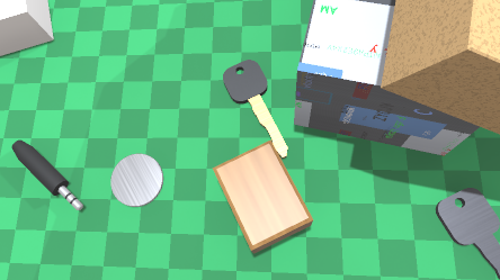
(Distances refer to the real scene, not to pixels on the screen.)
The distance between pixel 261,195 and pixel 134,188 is 62 mm.
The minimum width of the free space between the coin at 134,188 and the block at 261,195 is 25 mm.
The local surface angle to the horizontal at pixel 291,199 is 1°.
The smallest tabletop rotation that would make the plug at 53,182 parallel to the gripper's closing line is 42°.
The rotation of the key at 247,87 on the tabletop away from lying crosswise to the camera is 65°.
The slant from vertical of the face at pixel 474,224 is 90°.
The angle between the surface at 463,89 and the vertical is 0°.
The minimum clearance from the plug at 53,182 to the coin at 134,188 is 14 mm.
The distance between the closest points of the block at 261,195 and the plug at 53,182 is 62 mm.
